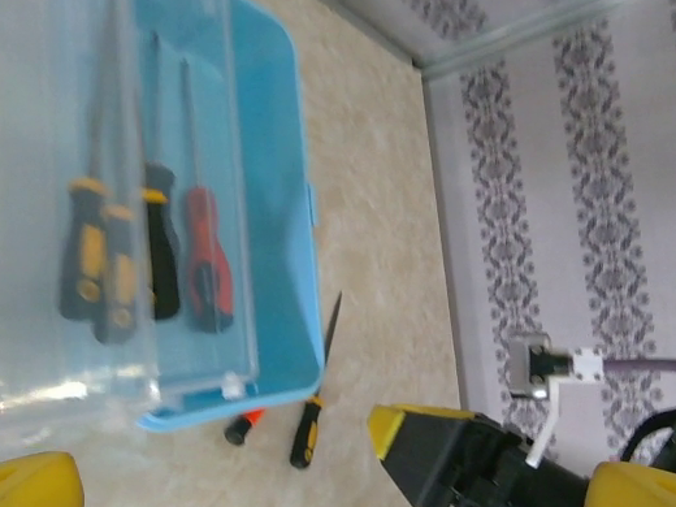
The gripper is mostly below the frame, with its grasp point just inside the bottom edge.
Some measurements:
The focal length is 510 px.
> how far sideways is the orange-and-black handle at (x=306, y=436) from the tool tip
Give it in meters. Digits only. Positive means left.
0.023
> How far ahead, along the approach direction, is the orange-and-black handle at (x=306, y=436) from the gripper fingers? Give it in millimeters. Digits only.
261
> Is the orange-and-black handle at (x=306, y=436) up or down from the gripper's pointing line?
down
